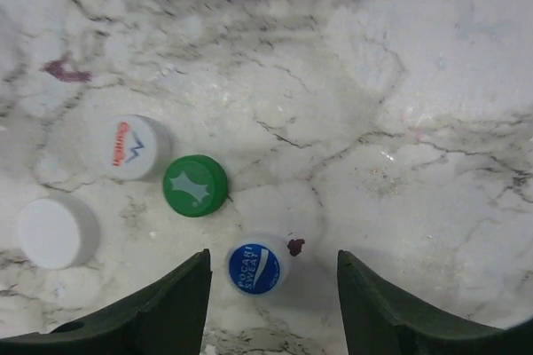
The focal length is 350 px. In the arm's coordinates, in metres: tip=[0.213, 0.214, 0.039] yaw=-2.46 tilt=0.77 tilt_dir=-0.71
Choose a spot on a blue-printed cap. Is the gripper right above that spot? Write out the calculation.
Blue-printed cap: at (254, 269)
Spot straight below the gripper: (275, 258)
Gap right in the image ≈ -0.009 m
Gap up in the image ≈ -0.005 m
Image right, in the arm's axes = (cos(yaw), sin(yaw)) = (cos(-2.46), sin(-2.46)) = (-0.777, -0.630)
Image up, in the arm's axes = (-sin(yaw), cos(yaw)) = (0.630, -0.777)
Move = gap right · image right + gap up · image up = -0.009 · (-0.777, -0.630) + (-0.005) · (0.630, -0.777) = (0.004, 0.010) m
Goal = tip + move = (0.213, 0.214) + (0.004, 0.010) = (0.217, 0.224) m
Distance to move = √(0.004² + 0.010²) = 0.011 m
Lined up (within 0.02 m)? 0.011 < 0.02, so yes
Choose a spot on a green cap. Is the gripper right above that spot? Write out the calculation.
Green cap: at (196, 185)
Spot straight below the gripper: (275, 258)
Gap right in the image ≈ -0.038 m
Gap up in the image ≈ 0.032 m
Image right, in the arm's axes = (cos(yaw), sin(yaw)) = (cos(-2.46), sin(-2.46)) = (-0.777, -0.630)
Image up, in the arm's axes = (-sin(yaw), cos(yaw)) = (0.630, -0.777)
Move = gap right · image right + gap up · image up = -0.038 · (-0.777, -0.630) + 0.032 · (0.630, -0.777) = (0.050, -0.001) m
Goal = tip + move = (0.213, 0.214) + (0.050, -0.001) = (0.263, 0.213) m
Distance to move = √(0.050² + (-0.001)²) = 0.050 m
Lined up (within 0.02 m)? 0.050 ≥ 0.02, so no
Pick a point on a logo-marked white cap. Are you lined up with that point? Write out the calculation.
Logo-marked white cap: at (134, 146)
Spot straight below the gripper: (275, 258)
Gap right in the image ≈ -0.069 m
Gap up in the image ≈ 0.050 m
Image right, in the arm's axes = (cos(yaw), sin(yaw)) = (cos(-2.46), sin(-2.46)) = (-0.777, -0.630)
Image up, in the arm's axes = (-sin(yaw), cos(yaw)) = (0.630, -0.777)
Move = gap right · image right + gap up · image up = -0.069 · (-0.777, -0.630) + 0.050 · (0.630, -0.777) = (0.085, 0.005) m
Goal = tip + move = (0.213, 0.214) + (0.085, 0.005) = (0.298, 0.219) m
Distance to move = √(0.085² + 0.005²) = 0.085 m
Lined up (within 0.02 m)? 0.085 ≥ 0.02, so no
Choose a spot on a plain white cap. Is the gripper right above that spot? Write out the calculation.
Plain white cap: at (56, 232)
Spot straight below the gripper: (275, 258)
Gap right in the image ≈ -0.118 m
Gap up in the image ≈ 0.008 m
Image right, in the arm's axes = (cos(yaw), sin(yaw)) = (cos(-2.46), sin(-2.46)) = (-0.777, -0.630)
Image up, in the arm's axes = (-sin(yaw), cos(yaw)) = (0.630, -0.777)
Move = gap right · image right + gap up · image up = -0.118 · (-0.777, -0.630) + 0.008 · (0.630, -0.777) = (0.097, 0.068) m
Goal = tip + move = (0.213, 0.214) + (0.097, 0.068) = (0.310, 0.282) m
Distance to move = √(0.097² + 0.068²) = 0.118 m
Lined up (within 0.02 m)? 0.118 ≥ 0.02, so no
